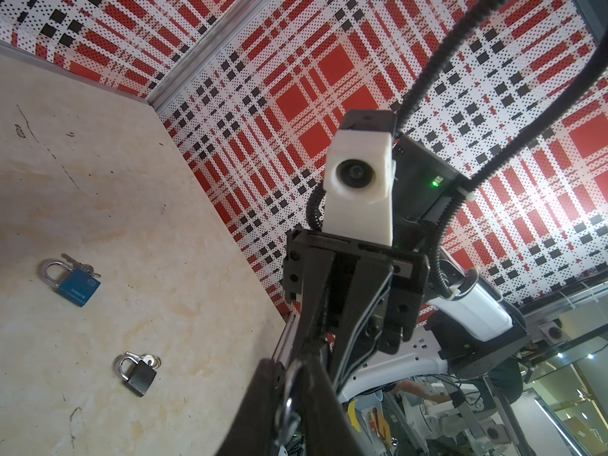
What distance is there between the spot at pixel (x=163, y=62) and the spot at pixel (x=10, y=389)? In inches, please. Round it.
28 in

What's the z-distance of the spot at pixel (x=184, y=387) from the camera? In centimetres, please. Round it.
38 cm

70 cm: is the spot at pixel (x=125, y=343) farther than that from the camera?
nope

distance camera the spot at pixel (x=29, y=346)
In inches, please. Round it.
10 in

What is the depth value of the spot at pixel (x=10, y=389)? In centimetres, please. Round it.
23 cm

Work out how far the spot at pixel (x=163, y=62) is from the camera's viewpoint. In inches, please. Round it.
26 in

